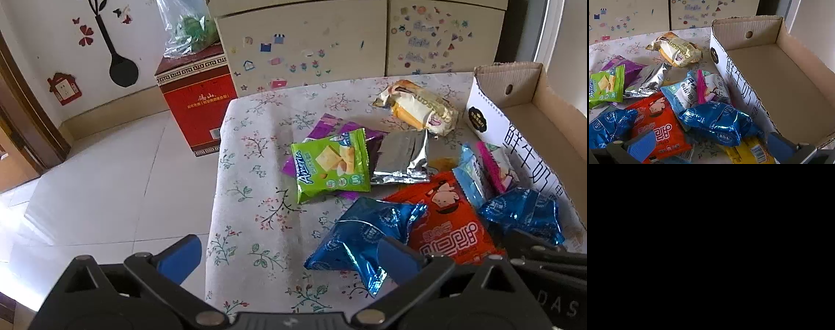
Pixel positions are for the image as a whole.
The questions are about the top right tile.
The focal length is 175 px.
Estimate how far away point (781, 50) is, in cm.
41.8
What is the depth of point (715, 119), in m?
0.210
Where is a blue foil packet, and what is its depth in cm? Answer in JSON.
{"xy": [720, 123], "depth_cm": 20.5}
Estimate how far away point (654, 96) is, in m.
0.261
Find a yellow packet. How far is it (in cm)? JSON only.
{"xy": [749, 158], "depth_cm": 21.8}
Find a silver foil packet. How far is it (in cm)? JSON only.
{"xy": [647, 81], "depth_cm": 27.0}
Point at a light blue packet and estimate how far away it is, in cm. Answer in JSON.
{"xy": [679, 161], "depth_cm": 22.4}
